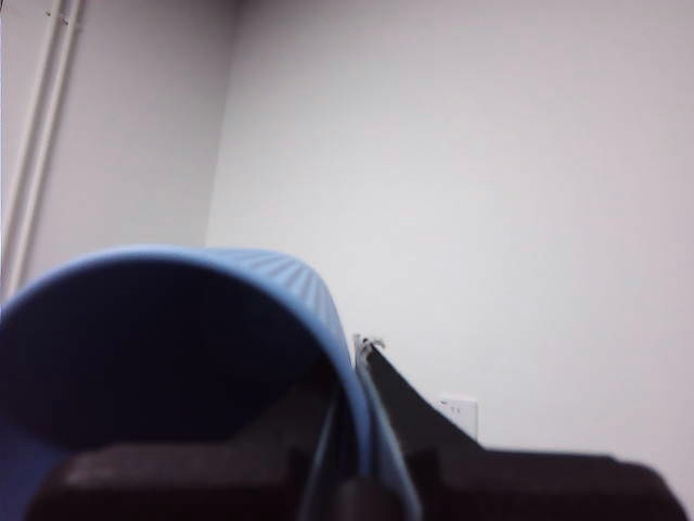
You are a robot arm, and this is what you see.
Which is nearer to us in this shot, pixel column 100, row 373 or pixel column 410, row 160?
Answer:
Pixel column 100, row 373
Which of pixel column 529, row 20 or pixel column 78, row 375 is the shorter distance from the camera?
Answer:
Pixel column 78, row 375
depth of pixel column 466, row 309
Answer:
~105.2 centimeters
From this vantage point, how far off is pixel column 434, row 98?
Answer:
~118.8 centimeters
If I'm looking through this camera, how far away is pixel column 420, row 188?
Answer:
~116.9 centimeters
